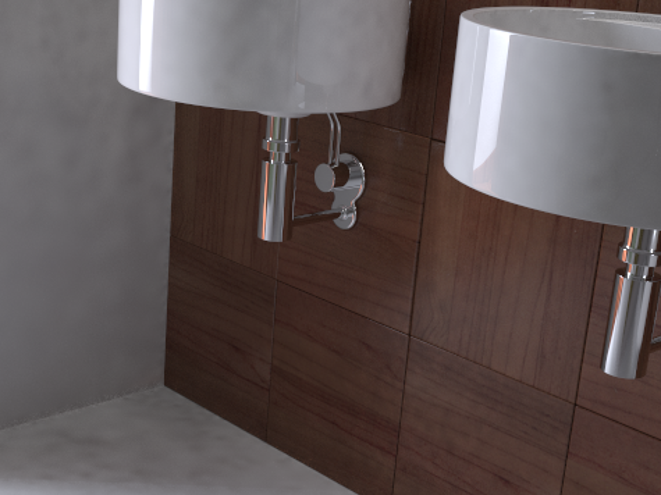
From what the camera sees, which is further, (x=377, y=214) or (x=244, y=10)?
(x=377, y=214)

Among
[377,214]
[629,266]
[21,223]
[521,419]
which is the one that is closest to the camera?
[629,266]

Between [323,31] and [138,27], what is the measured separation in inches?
10.1

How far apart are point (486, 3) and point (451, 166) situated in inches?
19.4

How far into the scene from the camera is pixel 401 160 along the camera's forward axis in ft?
6.28

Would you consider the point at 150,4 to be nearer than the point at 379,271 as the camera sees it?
Yes

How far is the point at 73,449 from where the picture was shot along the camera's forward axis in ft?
7.12

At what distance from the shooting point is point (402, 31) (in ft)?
5.68

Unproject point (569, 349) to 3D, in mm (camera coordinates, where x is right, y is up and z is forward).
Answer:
(335, -144, 1739)

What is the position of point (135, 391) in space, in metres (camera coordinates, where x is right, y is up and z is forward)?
(-0.39, -0.29, 2.42)

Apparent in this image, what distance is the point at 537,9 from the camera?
1501 millimetres

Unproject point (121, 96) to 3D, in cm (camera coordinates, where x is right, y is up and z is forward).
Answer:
(-38, 27, 222)

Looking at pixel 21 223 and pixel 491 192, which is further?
pixel 21 223

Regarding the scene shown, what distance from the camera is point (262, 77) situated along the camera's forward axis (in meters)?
1.61

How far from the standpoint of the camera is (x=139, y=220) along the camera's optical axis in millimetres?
2322

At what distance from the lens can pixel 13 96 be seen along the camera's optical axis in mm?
2063

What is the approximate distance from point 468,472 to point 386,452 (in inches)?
6.9

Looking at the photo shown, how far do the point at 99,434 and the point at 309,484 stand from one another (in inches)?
16.1

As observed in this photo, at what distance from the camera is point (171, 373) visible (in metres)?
2.45

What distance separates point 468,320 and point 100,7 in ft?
2.78

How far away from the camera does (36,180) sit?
2139mm

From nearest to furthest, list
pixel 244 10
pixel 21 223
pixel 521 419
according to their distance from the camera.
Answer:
pixel 244 10 < pixel 521 419 < pixel 21 223

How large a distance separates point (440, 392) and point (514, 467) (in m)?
0.17
